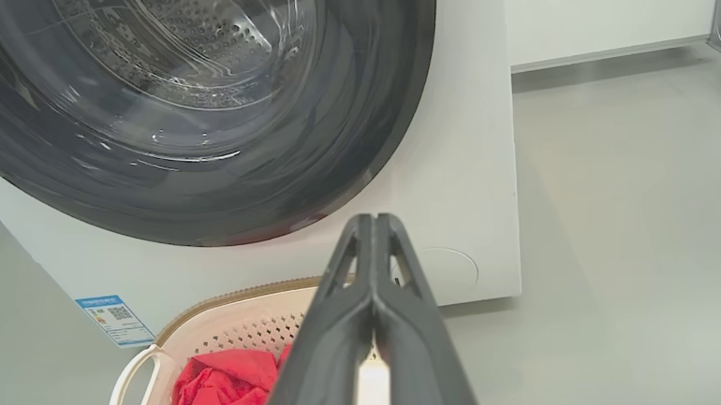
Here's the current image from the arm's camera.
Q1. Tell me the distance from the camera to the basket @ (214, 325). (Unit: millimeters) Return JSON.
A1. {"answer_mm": 572}

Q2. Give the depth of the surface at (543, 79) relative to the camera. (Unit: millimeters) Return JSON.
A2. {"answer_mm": 1190}

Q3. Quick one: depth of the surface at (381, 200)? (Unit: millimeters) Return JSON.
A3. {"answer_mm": 513}

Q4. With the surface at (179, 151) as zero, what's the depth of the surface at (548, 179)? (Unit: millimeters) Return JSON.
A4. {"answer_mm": 340}

